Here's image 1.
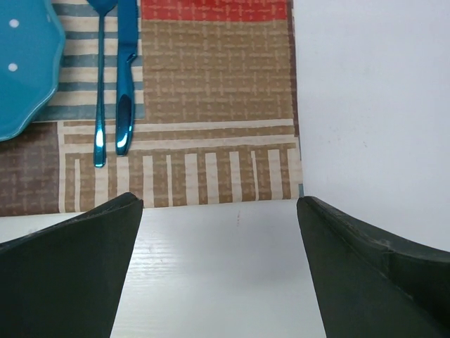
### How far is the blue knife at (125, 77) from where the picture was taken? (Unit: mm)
274 mm

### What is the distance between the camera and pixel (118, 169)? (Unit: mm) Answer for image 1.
273 mm

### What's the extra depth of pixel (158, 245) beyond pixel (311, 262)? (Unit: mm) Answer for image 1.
146 mm

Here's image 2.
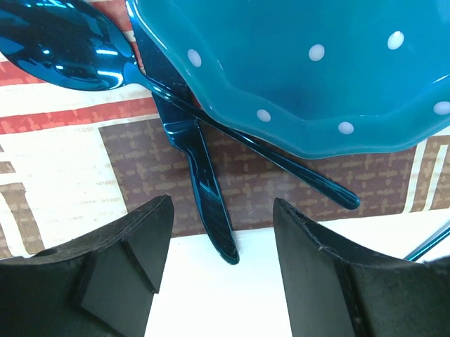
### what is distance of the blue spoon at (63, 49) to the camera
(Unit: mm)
120 mm

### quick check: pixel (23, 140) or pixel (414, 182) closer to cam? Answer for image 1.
pixel (23, 140)

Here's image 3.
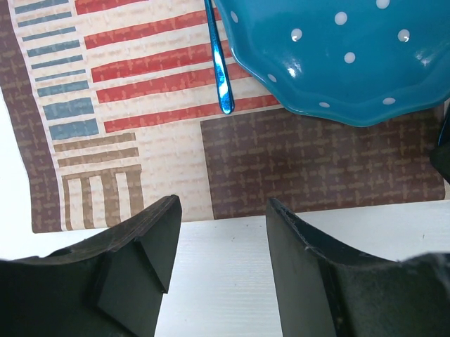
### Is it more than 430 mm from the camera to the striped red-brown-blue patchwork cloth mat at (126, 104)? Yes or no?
no

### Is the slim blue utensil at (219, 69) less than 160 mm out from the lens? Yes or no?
no

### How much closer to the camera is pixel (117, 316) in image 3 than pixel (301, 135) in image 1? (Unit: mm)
224 mm

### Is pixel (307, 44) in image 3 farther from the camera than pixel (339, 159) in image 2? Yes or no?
yes

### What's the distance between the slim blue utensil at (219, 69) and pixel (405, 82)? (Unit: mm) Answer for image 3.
134 mm

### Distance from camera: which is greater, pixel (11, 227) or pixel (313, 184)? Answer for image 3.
pixel (11, 227)

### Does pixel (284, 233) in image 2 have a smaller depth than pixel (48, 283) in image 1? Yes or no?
no

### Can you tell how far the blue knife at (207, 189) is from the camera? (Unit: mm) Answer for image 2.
171 mm

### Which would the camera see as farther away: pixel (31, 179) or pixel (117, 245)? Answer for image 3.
pixel (31, 179)

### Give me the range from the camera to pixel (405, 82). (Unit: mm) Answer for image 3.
191 mm

